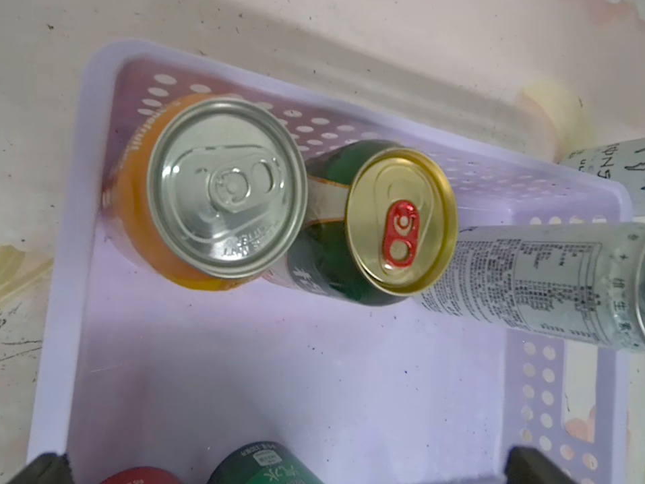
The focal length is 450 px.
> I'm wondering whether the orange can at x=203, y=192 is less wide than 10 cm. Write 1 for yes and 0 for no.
1
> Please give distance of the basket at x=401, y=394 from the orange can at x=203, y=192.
23.6 cm
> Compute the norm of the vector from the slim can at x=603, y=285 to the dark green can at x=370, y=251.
11.4 cm
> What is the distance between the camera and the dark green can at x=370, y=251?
17.2 cm
